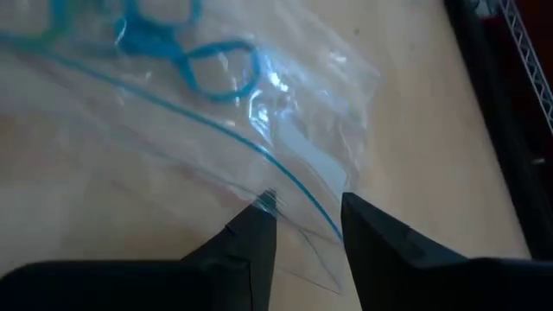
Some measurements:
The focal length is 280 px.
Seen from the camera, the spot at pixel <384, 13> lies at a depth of 252 mm.
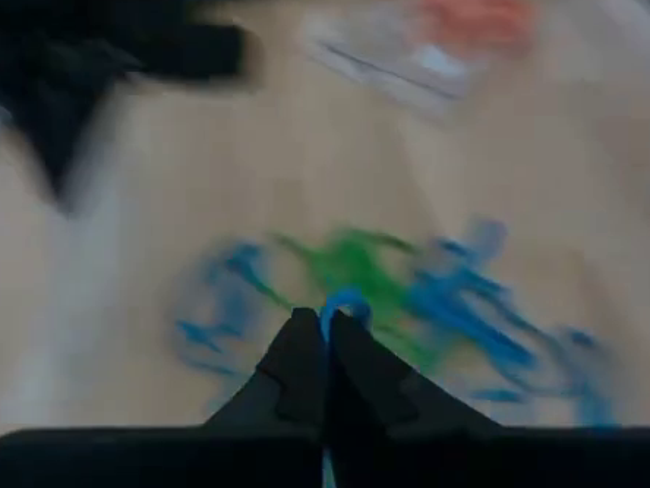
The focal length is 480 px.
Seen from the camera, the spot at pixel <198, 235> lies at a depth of 354 mm.
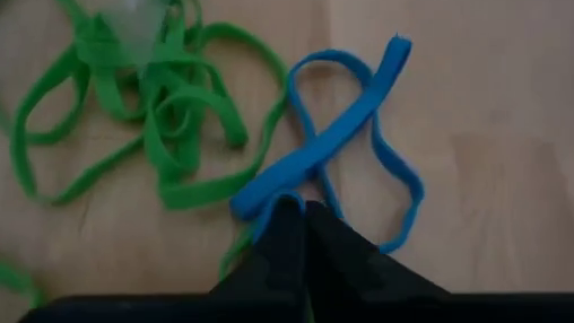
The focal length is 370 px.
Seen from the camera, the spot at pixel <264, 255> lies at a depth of 71 mm.
